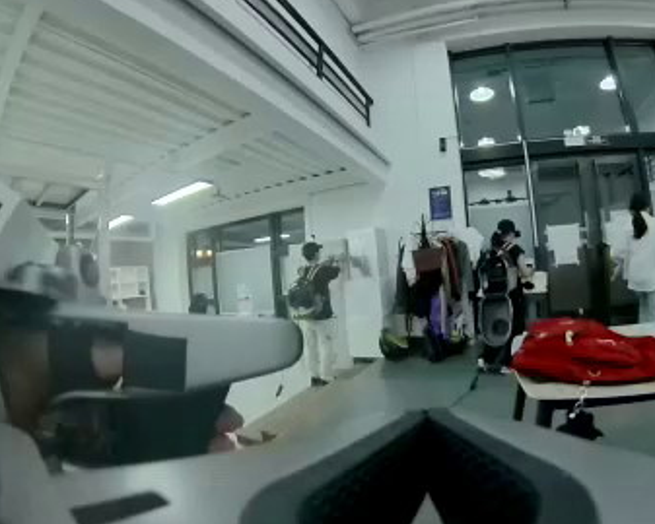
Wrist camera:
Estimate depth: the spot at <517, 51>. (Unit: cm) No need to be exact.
326 cm
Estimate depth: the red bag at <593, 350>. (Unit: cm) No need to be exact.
54 cm
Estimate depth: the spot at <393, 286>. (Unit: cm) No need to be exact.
377 cm
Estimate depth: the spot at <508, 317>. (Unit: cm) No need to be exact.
217 cm
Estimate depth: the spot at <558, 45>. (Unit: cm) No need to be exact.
291 cm
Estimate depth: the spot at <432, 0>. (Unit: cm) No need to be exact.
328 cm
